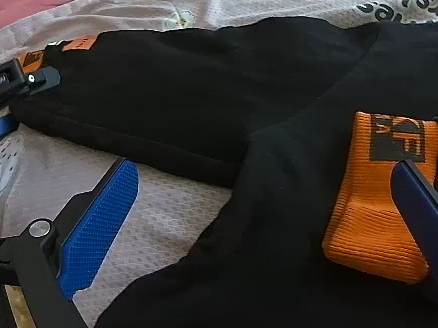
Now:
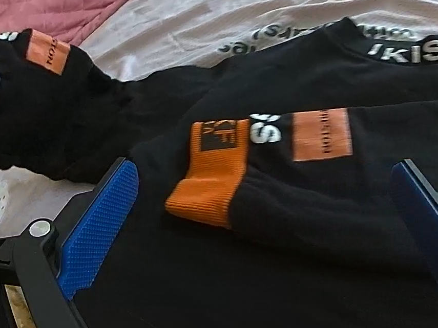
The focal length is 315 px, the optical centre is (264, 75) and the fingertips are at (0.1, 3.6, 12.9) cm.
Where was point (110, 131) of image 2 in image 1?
[197, 96]
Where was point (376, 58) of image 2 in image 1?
out of view
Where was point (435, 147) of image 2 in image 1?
out of view
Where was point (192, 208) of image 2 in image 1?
[370, 257]
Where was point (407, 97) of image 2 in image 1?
out of view
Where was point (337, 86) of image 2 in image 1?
out of view
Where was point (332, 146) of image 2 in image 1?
out of view
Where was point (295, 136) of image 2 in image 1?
out of view
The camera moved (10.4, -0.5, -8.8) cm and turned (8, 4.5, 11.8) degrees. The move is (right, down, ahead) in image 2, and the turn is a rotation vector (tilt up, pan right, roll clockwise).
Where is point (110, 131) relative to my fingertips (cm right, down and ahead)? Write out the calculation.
In image 1: (197, 96)
Lens distortion: too large to triangulate
Estimated depth: about 27.7 cm
Right of the camera: about -15.1 cm
Down from the camera: about 5.5 cm
From the fingertips = (right, down, depth) - fingertips = (-15.1, 5.5, 27.7) - (0.1, 3.6, 12.9) = (-15.2, 1.9, 14.8) cm
If I closed now, would that point be between the fingertips? no
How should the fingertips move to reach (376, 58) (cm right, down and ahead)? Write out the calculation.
In image 1: out of view, so can't triangulate
Estimated depth: about 27.7 cm
Right of the camera: about 10.3 cm
Down from the camera: about -1.6 cm
From the fingertips = (right, down, depth) - fingertips = (10.3, -1.6, 27.7) - (0.1, 3.6, 12.9) = (10.2, -5.2, 14.8) cm
If I closed now, would that point be between the fingertips? no
